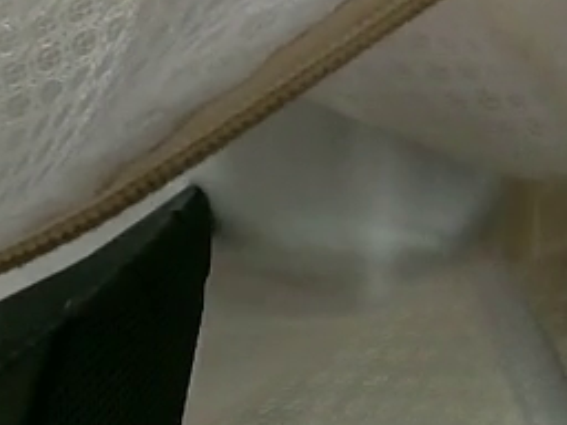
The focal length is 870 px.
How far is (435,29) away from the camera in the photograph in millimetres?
127

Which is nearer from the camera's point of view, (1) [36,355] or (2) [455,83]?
(1) [36,355]

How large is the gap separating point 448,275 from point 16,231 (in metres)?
0.07

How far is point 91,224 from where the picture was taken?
0.14 meters

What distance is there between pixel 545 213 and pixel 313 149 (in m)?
0.04

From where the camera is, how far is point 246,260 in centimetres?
16.1

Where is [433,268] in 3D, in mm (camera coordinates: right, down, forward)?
(27, 10, 157)

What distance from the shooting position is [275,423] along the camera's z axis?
0.16m

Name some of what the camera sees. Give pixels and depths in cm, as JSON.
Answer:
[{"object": "bra", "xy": [366, 187], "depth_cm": 15.3}]

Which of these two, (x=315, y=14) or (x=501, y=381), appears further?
(x=501, y=381)

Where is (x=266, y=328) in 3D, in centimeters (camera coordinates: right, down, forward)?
(-0.3, 2.0, 16.0)

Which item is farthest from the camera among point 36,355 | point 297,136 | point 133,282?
point 297,136

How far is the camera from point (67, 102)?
0.14 metres

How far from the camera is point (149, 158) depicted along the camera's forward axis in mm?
132

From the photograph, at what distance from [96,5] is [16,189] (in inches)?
1.26

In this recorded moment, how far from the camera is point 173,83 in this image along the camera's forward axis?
0.433 ft

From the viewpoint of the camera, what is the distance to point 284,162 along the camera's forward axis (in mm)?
152
